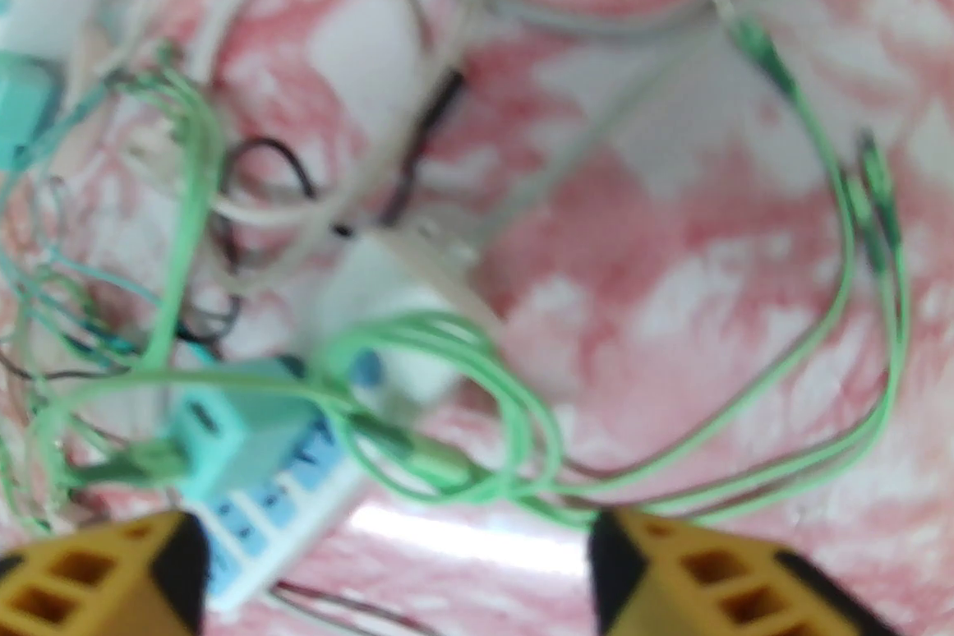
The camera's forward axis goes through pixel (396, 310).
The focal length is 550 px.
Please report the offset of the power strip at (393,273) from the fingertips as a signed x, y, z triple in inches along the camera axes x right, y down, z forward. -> (-0.2, -2.0, 2.9)
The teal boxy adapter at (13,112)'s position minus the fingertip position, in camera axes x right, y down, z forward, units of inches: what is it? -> (-8.2, -5.5, 5.3)
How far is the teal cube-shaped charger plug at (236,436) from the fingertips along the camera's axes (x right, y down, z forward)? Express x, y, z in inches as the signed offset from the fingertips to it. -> (-1.8, -0.3, 1.8)
